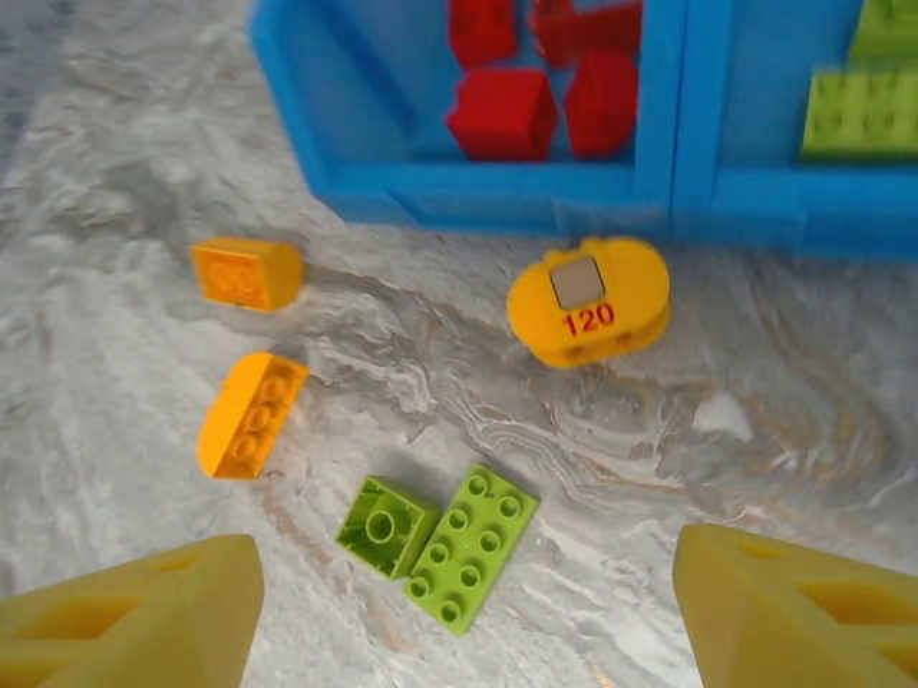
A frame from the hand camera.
Input: In the image, is the green brick @ column 479, row 529 down or up with respect to the rounded orange lego @ column 591, row 304?
Output: Down
Input: At a 7.5 centimetres opening, is the green brick @ column 479, row 529 narrow enough for the gripper fingers?
Output: Yes
Input: With the gripper camera view in mind, would the orange block @ column 250, row 273 be narrower than 1 centimetre?
Output: No
Input: Using the green brick @ column 479, row 529 as the origin, is the orange block @ column 250, row 273 up or down along the image's vertical axis?
Output: Up
Input: Does the width of the rounded orange lego @ column 591, row 304 fall short of 3.1 centimetres?
Output: No
Input: Compared with the orange block @ column 250, row 273, which side is the rounded orange lego @ column 591, row 304 on in the image, left or right?
Output: Right
Input: To end up at the blue tray @ column 362, row 72, should the rounded orange lego @ column 591, row 304 be nudged left or right?
Output: Left
Input: i want the blue tray @ column 362, row 72 where the green brick @ column 479, row 529 is. how far left/right, up/down and forward/back in camera terms?
Output: 5.3 centimetres right; 20.1 centimetres down; 2.2 centimetres back
